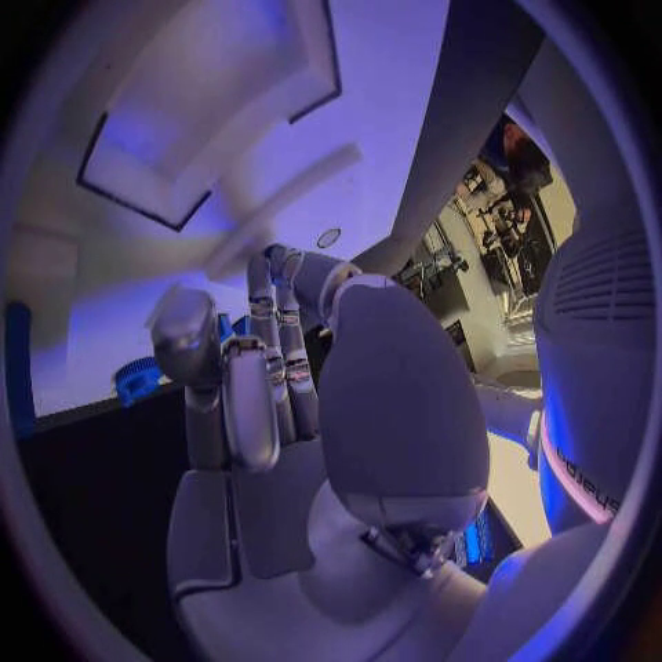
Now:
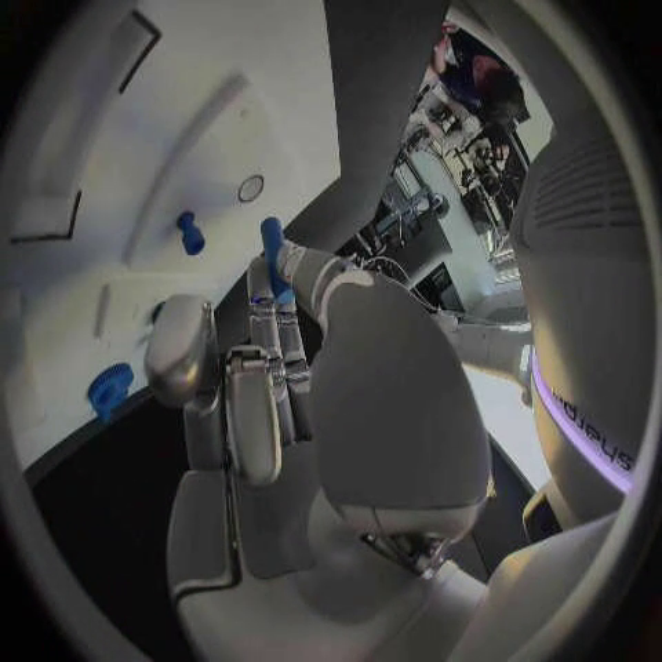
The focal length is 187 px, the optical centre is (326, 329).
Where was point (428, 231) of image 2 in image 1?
[447, 286]
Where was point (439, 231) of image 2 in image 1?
[458, 287]
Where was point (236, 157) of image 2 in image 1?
[327, 210]
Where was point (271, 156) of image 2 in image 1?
[350, 214]
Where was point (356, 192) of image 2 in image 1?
[396, 249]
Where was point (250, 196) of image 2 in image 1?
[325, 244]
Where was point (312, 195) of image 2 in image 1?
[364, 248]
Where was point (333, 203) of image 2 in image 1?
[376, 256]
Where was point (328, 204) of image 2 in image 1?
[372, 257]
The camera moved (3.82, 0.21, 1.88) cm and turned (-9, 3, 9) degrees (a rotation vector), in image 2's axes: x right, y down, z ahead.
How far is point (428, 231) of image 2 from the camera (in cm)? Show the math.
Match in image 1: (447, 286)
Lens distortion: too large to triangulate
Depth by eye ≈ 116.7 cm
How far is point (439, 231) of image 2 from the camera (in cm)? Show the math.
Match in image 1: (458, 287)
Lens distortion: too large to triangulate
Depth by eye ≈ 112.1 cm
